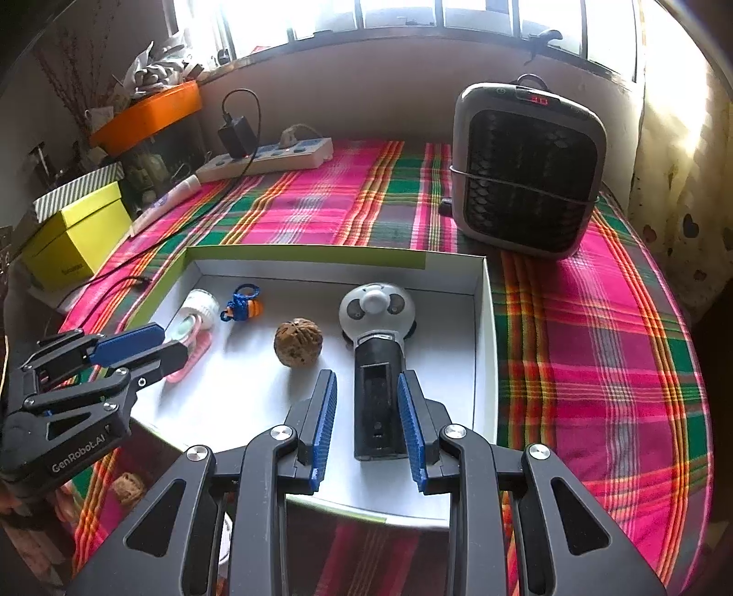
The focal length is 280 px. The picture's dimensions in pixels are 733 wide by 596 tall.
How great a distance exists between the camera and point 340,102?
420 mm

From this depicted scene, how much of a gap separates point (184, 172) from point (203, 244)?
0.369 meters

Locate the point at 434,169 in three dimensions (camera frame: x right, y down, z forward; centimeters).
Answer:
(9.2, -18.1, 33.2)

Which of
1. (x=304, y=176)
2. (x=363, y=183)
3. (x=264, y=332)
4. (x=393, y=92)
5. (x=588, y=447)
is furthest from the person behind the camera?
(x=393, y=92)

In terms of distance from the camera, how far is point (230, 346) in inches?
7.08

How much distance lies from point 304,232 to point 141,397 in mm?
205

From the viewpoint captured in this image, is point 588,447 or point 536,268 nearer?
point 588,447

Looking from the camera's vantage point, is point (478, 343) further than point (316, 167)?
No

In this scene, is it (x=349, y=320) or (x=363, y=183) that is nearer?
(x=349, y=320)

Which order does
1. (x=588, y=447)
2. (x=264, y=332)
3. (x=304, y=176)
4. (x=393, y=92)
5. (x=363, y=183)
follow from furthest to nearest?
(x=393, y=92) → (x=304, y=176) → (x=363, y=183) → (x=264, y=332) → (x=588, y=447)

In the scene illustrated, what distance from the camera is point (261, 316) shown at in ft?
0.637

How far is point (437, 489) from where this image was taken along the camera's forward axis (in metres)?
0.063

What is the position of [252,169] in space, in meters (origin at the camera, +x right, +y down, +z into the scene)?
(-0.179, -0.219, 0.386)

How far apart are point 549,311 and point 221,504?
0.213m

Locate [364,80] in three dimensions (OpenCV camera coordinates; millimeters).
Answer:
(0, -403, 384)

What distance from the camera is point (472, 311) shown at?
0.576ft

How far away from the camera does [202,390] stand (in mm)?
159

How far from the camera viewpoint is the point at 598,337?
5.95 inches

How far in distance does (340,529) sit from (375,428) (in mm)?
57

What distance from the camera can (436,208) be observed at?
0.265m

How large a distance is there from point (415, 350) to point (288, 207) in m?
0.220

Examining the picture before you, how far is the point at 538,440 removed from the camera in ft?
0.389

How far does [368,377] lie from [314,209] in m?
0.212
